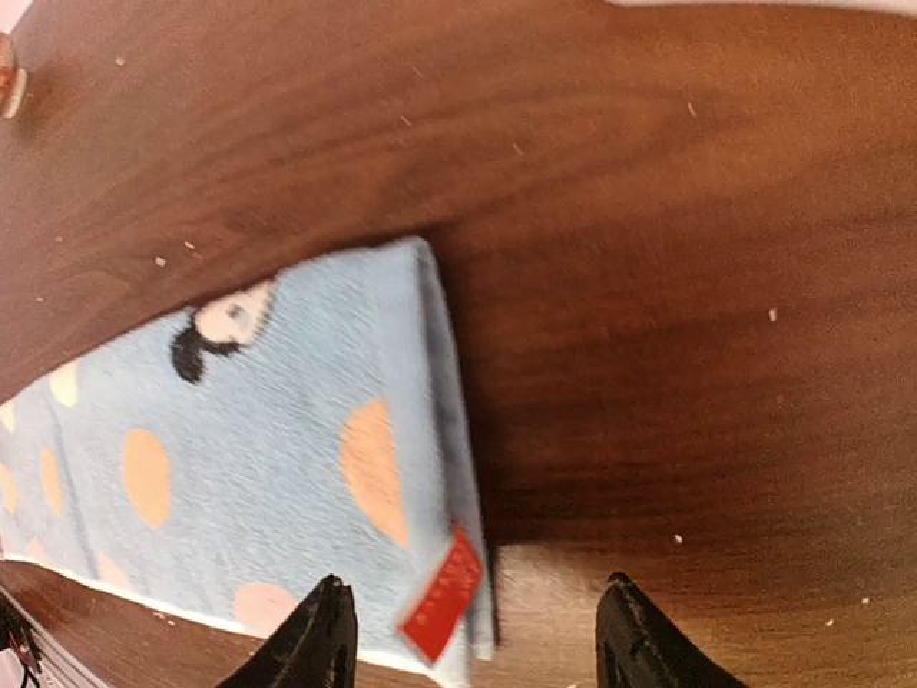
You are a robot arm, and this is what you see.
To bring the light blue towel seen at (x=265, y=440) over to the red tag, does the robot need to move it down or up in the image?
Down

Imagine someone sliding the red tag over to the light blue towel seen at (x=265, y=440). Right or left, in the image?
Left

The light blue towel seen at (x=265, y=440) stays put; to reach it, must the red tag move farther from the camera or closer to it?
Farther

